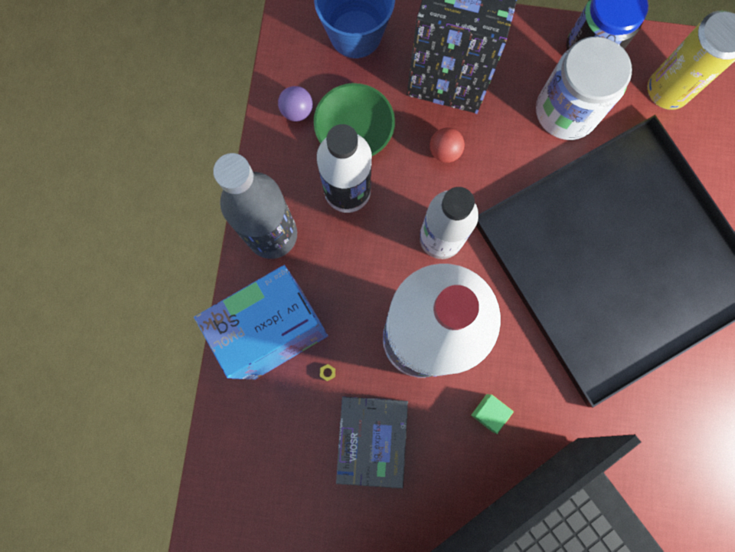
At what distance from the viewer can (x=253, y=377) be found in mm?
721

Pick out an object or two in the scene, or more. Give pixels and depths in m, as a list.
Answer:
- ball (295, 103): 0.764 m
- tray (618, 259): 0.770 m

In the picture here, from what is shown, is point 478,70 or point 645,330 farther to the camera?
point 645,330

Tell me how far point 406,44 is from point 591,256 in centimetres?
33.9

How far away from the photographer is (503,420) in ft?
2.343

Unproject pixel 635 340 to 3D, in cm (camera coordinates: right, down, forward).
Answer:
(30.4, 7.2, 75.5)

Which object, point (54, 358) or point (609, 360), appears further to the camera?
point (54, 358)

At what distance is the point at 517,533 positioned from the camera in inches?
20.74

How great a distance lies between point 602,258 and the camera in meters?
0.770

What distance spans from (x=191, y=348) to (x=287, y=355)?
3.005 ft

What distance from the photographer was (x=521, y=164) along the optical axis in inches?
31.16

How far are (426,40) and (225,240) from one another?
12.48 inches

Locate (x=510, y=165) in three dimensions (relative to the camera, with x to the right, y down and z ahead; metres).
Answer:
(0.170, -0.132, 0.791)

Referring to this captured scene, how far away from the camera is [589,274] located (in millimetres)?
767

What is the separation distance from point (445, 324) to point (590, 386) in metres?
0.368

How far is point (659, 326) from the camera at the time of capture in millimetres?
757

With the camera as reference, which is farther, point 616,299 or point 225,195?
point 616,299

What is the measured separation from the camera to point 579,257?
770 millimetres
